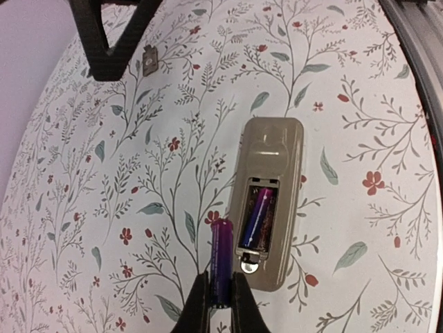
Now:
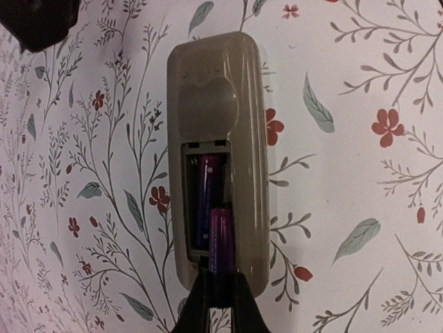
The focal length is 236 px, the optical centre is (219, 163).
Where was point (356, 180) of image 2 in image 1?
[350, 216]
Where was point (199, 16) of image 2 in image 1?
[258, 101]
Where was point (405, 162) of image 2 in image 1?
[384, 205]
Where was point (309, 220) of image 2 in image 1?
[318, 241]
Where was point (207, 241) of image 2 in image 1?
[250, 243]
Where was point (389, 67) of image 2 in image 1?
[377, 145]
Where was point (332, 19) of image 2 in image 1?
[343, 113]
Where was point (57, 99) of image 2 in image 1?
[133, 135]
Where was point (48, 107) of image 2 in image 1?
[122, 139]
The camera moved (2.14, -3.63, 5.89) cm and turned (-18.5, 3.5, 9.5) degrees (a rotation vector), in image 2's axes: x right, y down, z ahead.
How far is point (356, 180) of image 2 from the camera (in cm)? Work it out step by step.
Match in image 1: (350, 216)
Lens distortion: too large to triangulate
Depth ≈ 10.1 cm
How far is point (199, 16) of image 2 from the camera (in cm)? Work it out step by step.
Match in image 1: (258, 101)
Lens distortion: too large to triangulate
Depth ≈ 12.8 cm
